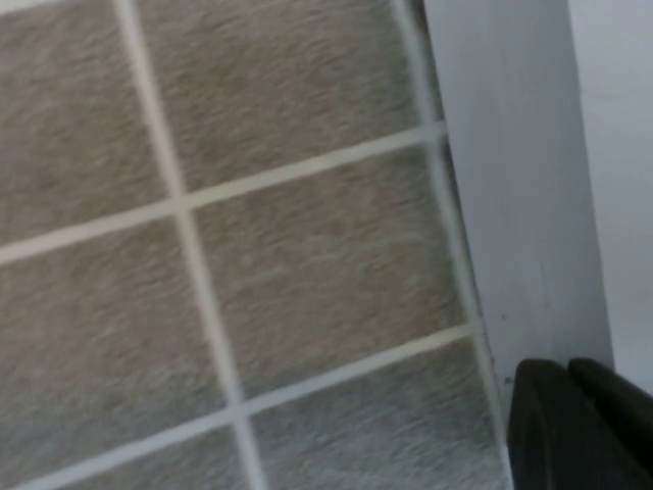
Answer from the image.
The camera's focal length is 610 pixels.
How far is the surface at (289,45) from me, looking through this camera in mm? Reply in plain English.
Along the camera's viewing axis, the surface at (289,45) is 148 mm out.
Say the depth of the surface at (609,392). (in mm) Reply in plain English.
The surface at (609,392) lies at roughly 97 mm from the camera.
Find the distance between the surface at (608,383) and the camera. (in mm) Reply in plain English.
Seen from the camera, the surface at (608,383) lies at a depth of 100 mm.
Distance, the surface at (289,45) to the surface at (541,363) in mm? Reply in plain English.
distance from the surface at (289,45) to the surface at (541,363) is roughly 92 mm
